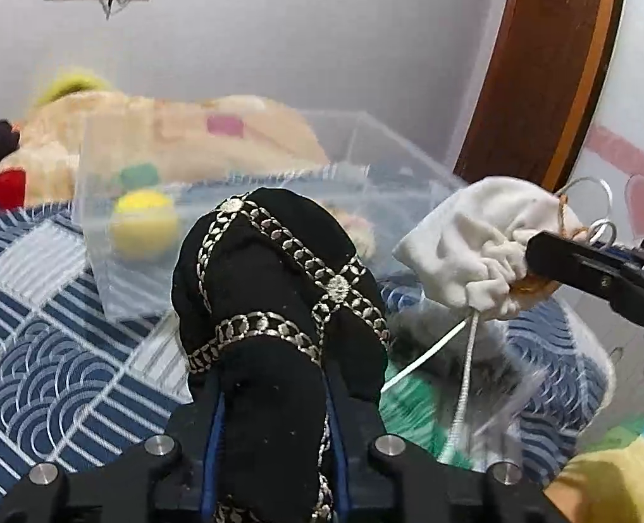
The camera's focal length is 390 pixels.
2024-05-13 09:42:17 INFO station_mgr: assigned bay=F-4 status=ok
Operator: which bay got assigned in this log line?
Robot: The assigned bay is F-4.
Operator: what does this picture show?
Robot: A gripper holding a black item with metallic trim above a patterned bed, with a clear container and a white pouch nearby.
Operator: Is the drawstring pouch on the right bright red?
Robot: No, it's white.
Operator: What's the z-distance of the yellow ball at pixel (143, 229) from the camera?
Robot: 0.174m.
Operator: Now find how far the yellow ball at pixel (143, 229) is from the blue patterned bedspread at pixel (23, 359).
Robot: 0.106m.
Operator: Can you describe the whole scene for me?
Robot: A gripper holds a black fabric item with metallic chain-like trim over a bed with a blue and white patterned cover. Behind it is a clear plastic container with a yellow ball, and a white drawstring pouch hangs near a second gripper on the right. A pale wall and a brown wooden door or frame are in the background.
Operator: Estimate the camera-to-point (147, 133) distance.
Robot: 0.288m.
